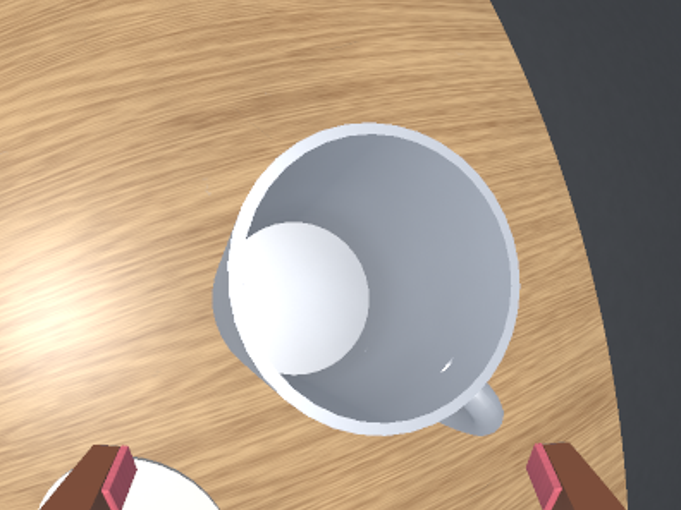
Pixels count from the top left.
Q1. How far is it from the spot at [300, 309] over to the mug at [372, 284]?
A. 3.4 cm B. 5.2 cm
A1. A

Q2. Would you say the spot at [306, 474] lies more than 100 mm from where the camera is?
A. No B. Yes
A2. B

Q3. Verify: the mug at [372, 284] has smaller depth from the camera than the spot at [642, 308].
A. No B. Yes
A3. B

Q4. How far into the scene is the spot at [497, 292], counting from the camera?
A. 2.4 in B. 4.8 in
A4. B

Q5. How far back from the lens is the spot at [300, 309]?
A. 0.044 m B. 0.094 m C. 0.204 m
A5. C

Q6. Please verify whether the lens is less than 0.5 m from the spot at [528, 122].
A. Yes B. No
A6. A

